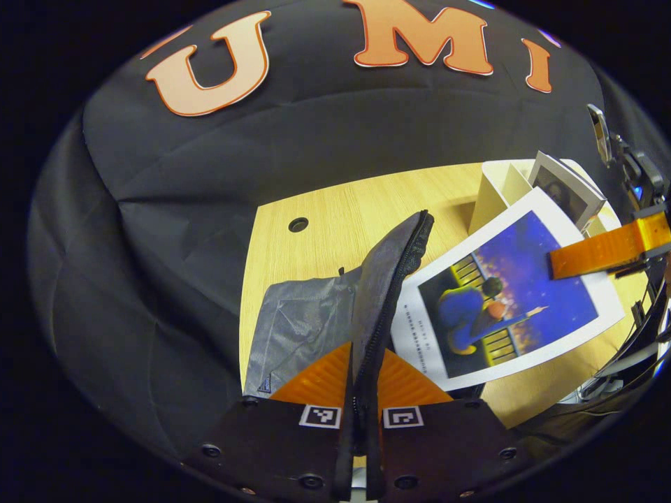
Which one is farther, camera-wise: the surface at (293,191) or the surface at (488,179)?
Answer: surface at (293,191)
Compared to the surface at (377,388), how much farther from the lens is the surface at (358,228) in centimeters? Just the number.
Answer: 44.3
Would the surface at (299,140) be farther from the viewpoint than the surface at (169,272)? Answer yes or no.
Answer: no
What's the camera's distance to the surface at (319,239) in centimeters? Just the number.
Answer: 53.2
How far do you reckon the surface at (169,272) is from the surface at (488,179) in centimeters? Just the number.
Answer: 90.7
